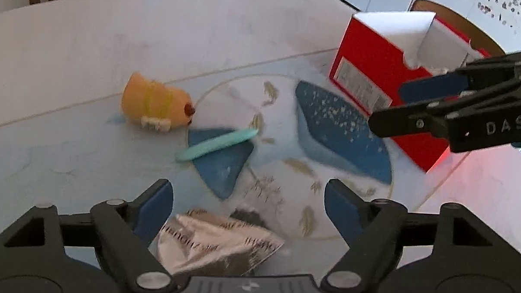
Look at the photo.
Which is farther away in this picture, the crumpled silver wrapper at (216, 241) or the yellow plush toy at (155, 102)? Comparing the yellow plush toy at (155, 102) and the crumpled silver wrapper at (216, 241), the more distant object is the yellow plush toy.
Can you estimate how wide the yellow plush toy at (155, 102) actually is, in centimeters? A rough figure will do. The estimated width of the yellow plush toy at (155, 102) is 5 cm.
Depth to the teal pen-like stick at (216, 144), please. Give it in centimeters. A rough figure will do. The teal pen-like stick at (216, 144) is at a depth of 33 cm.
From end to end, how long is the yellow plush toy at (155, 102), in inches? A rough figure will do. At full length, the yellow plush toy at (155, 102) measures close to 3 in.
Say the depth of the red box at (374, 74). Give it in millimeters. The red box at (374, 74) sits 408 mm from the camera.
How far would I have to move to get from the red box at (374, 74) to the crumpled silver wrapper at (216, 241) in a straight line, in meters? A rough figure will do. Straight-line distance, the red box at (374, 74) to the crumpled silver wrapper at (216, 241): 0.30 m.
